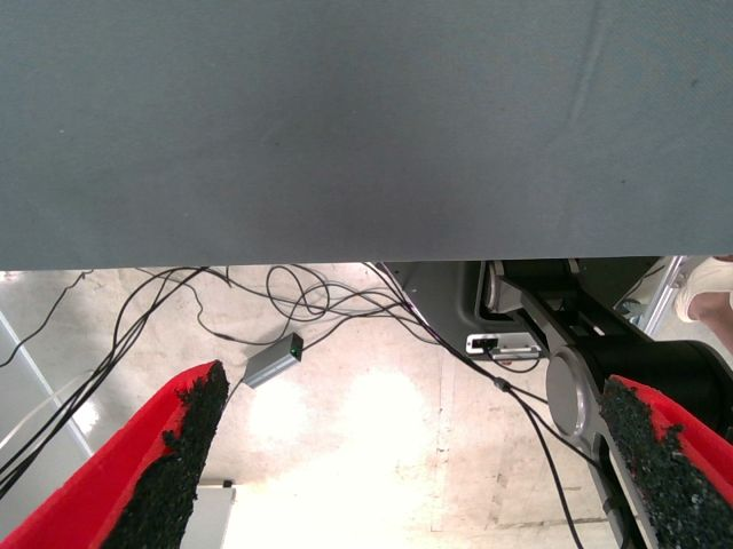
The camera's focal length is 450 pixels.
The range from the camera to the surface at (431, 185) is 20.6 cm.
The straight-line distance between the surface at (575, 318) and the surface at (353, 176) is 70.9 cm.
Along the camera's viewing axis, the surface at (267, 199) is 20.7 cm out.
The 3D distance between the surface at (267, 199) and the surface at (194, 287) comes to 121.4 cm.
Comparing the surface at (575, 318) and the surface at (353, 176), the more distant object is the surface at (575, 318).
